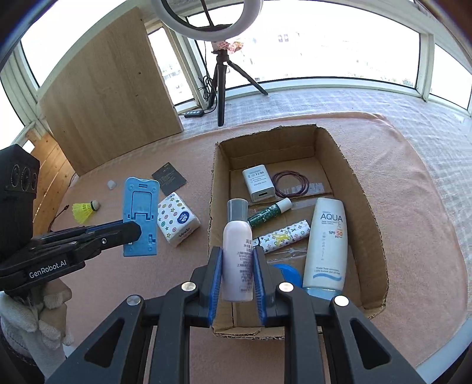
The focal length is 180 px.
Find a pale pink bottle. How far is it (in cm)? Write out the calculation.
Location: (236, 278)
Edges: (222, 250), (252, 250)
Size in the image = 252 - 222 = 30 px
Actual size ≈ 1.9 cm
Distance from the camera = focal length · actual size / size in the image = 180 · 1.9 / 30 = 11.4 cm
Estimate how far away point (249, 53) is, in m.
0.41
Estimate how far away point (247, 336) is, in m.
0.12
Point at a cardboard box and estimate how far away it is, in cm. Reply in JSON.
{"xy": [307, 149], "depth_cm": 27.7}
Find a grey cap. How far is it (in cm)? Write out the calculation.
Location: (236, 206)
Edges: (237, 198), (237, 220)
Size in the image = 220 - 198 = 22 px
Actual size ≈ 1.7 cm
Distance from the camera = focal length · actual size / size in the image = 180 · 1.7 / 22 = 13.9 cm
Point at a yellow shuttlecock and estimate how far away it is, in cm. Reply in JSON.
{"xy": [81, 209], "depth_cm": 34.2}
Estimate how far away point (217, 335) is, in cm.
12.8
